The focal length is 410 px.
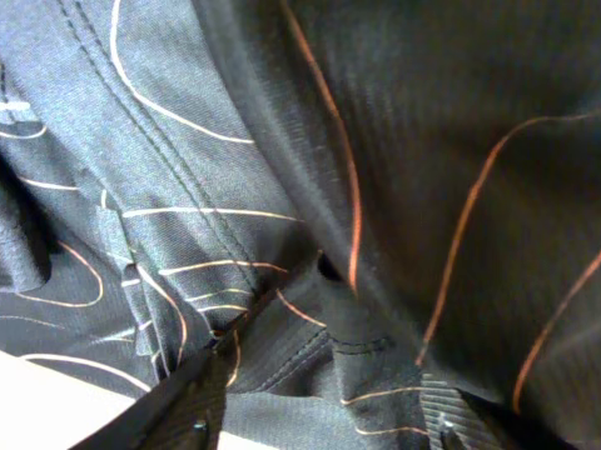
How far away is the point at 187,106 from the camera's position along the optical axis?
0.084 metres

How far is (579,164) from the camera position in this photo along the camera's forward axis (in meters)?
0.062

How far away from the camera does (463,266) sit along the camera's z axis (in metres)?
0.069

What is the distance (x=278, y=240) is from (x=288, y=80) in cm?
4.3

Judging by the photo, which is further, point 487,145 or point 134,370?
point 134,370

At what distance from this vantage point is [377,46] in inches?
2.62

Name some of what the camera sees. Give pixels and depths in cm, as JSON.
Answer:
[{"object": "jersey", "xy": [490, 150], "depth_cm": 6.7}]

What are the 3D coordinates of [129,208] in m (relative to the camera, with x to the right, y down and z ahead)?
(-0.040, -0.004, 0.098)

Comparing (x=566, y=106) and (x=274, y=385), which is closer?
(x=566, y=106)

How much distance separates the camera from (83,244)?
137 mm

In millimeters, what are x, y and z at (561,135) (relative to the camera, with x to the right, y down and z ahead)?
(43, -15, 63)

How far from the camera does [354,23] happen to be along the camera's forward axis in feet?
0.217

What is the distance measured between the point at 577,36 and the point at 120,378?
180 millimetres

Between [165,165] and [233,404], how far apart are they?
0.094m

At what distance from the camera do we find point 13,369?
20.2cm

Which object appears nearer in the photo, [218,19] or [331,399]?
[218,19]

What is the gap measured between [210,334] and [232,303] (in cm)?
1.2

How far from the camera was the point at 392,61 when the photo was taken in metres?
0.067
